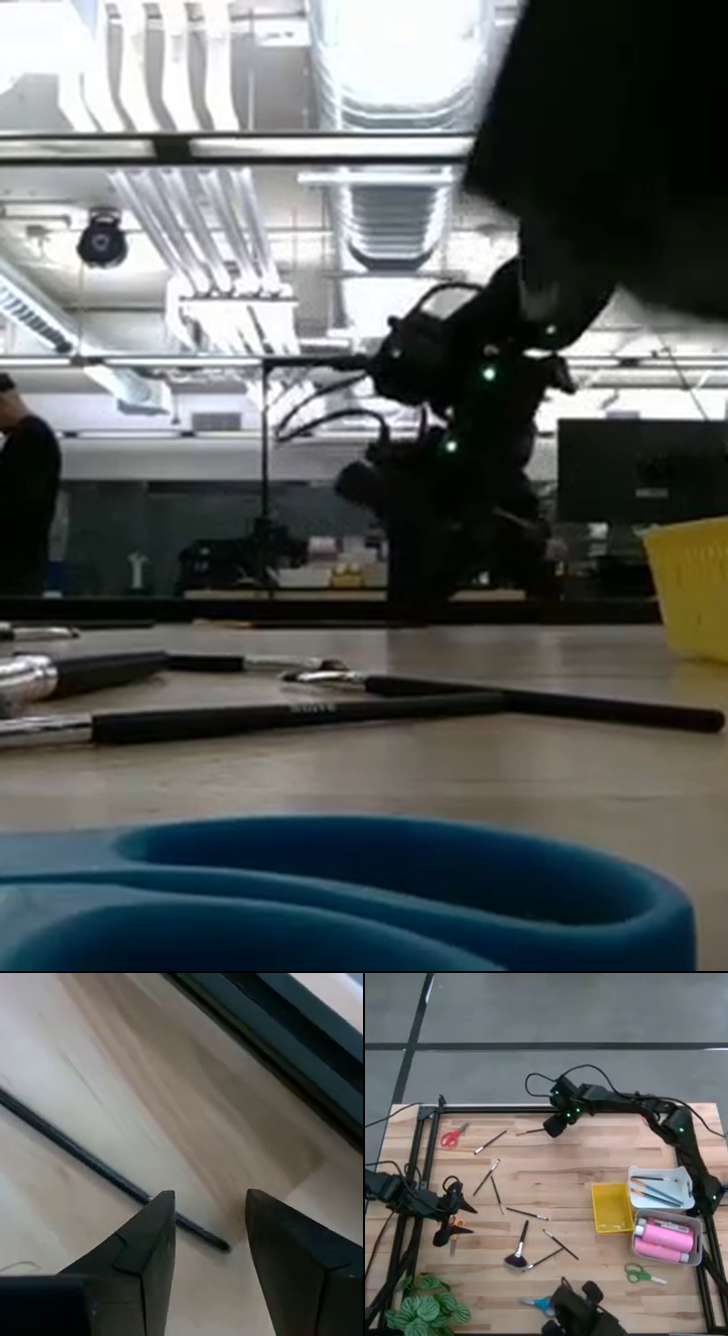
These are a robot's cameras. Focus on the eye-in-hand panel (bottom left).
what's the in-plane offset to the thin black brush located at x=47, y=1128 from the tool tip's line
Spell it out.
six centimetres left, two centimetres up

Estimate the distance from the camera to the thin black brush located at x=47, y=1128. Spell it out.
twelve centimetres

